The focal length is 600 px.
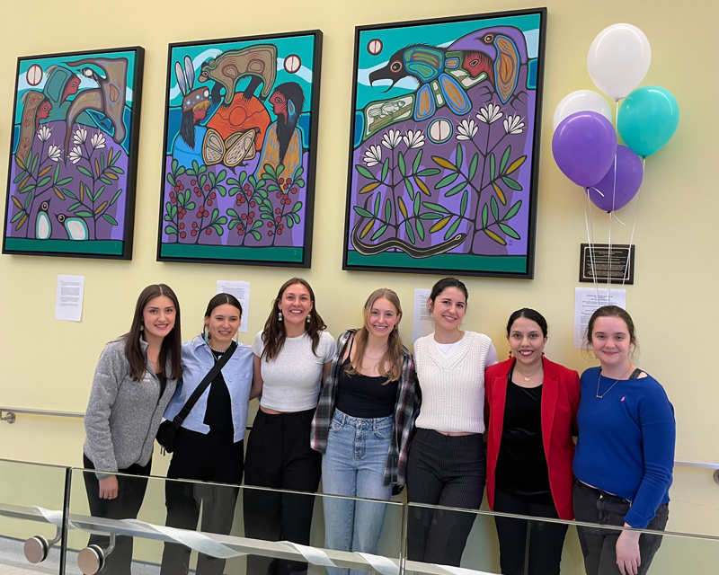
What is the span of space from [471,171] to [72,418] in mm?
2615

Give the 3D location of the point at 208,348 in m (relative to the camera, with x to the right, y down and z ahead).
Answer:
(-0.70, 0.28, 2.79)

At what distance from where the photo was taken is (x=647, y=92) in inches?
98.1

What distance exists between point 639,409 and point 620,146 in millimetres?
1108

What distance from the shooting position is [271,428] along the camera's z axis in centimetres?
273

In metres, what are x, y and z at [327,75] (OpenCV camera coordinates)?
(-0.17, -1.12, 3.15)

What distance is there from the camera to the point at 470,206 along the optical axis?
2887 millimetres

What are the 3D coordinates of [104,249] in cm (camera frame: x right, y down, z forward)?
(-145, -22, 339)

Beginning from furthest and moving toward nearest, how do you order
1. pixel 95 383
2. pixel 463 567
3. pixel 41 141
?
pixel 41 141 → pixel 95 383 → pixel 463 567

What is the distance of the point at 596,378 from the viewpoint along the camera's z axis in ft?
7.90

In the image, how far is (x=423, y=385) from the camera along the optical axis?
2633 mm

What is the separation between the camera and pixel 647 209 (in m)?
2.70

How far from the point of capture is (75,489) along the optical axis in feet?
5.61

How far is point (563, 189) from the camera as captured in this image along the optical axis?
2803 mm

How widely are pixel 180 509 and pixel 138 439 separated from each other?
1002mm

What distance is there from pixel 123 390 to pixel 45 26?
249cm

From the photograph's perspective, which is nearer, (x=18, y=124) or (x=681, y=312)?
(x=681, y=312)

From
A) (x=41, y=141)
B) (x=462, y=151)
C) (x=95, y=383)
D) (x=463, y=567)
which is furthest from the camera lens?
(x=41, y=141)

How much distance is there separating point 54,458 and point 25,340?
715mm

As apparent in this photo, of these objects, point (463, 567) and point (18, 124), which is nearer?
point (463, 567)

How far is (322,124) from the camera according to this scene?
3148mm

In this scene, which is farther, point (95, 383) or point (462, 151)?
point (462, 151)

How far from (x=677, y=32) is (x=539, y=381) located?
169cm
